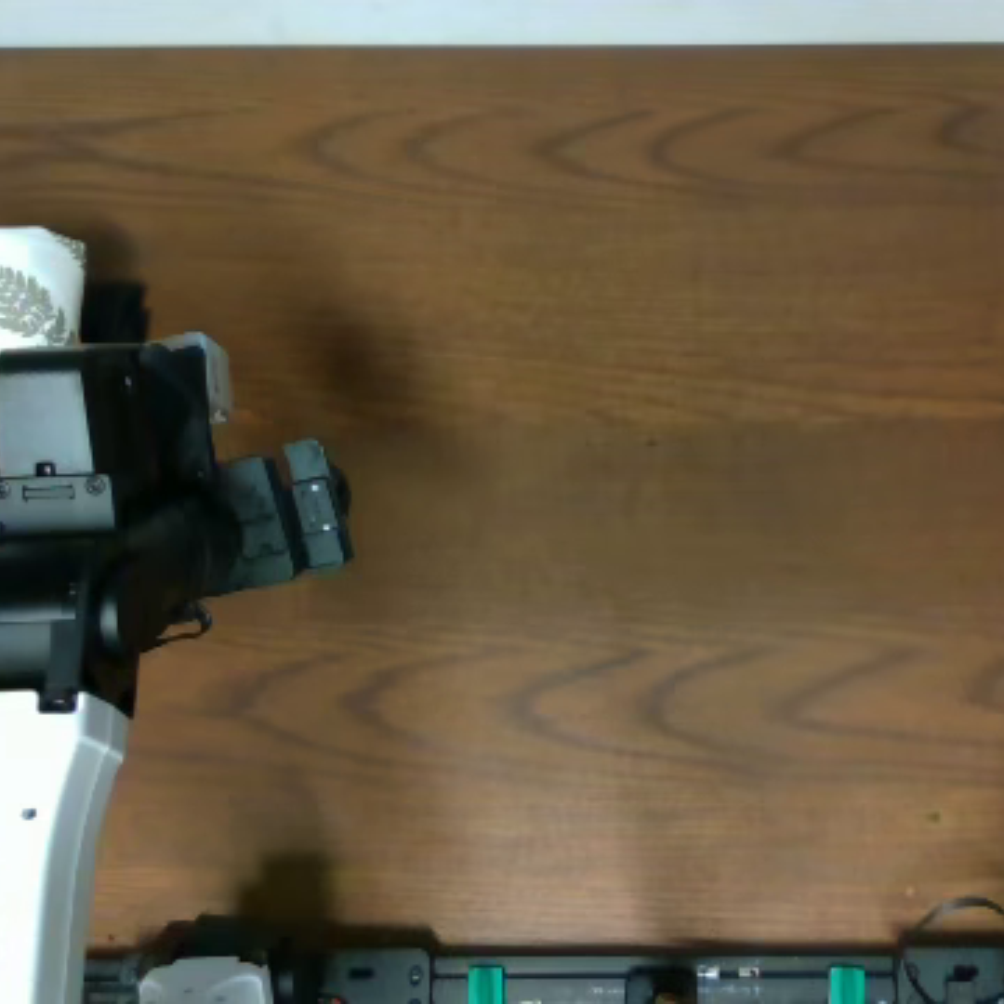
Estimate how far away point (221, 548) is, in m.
0.612
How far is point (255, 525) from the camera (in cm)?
62.9
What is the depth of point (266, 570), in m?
0.632
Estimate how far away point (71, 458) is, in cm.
50.6
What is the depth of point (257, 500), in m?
0.626
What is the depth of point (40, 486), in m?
0.508
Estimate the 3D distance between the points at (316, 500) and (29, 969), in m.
0.277
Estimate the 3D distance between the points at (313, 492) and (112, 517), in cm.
14.3
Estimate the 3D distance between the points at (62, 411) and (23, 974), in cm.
21.0
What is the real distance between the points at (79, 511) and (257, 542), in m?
0.129
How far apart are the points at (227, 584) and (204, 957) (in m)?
0.206
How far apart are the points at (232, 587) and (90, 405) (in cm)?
15.2
